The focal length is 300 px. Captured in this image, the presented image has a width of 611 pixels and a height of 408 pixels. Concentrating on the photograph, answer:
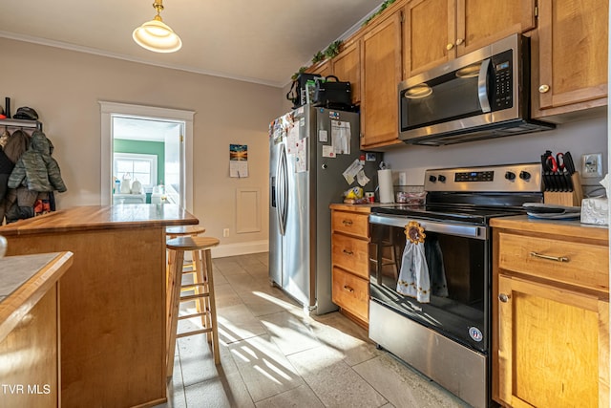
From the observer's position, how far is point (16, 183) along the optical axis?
290cm

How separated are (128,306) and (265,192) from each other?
326cm

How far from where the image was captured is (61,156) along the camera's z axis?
333 cm

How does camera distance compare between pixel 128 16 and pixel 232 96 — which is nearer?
pixel 128 16

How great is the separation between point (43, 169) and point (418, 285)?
364cm

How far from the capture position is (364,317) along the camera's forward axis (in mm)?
2041

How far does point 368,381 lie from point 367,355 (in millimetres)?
245

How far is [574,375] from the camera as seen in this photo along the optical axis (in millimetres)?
1084

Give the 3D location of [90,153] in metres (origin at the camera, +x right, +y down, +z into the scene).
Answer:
(-2.50, -0.59, 3.46)

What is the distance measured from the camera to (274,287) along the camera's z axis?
304 centimetres

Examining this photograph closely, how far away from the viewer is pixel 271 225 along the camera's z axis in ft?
10.1

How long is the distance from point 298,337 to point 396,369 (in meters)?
0.67

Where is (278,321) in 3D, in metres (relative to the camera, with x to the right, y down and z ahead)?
(-0.21, 0.90, 2.29)

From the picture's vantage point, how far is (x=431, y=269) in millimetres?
1517

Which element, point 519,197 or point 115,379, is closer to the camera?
point 115,379

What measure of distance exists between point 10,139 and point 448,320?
4.15 m

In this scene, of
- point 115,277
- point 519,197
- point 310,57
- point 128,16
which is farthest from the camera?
point 310,57

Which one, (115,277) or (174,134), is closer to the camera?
(115,277)

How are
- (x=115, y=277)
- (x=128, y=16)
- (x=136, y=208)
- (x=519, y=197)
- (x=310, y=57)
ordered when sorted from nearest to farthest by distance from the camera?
1. (x=115, y=277)
2. (x=519, y=197)
3. (x=136, y=208)
4. (x=128, y=16)
5. (x=310, y=57)

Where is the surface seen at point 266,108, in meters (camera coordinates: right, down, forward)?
(-0.58, -1.44, 4.49)

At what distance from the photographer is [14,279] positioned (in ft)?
1.76

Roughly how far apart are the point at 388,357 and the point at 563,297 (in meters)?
1.02

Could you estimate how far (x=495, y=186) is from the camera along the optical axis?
1.78 metres
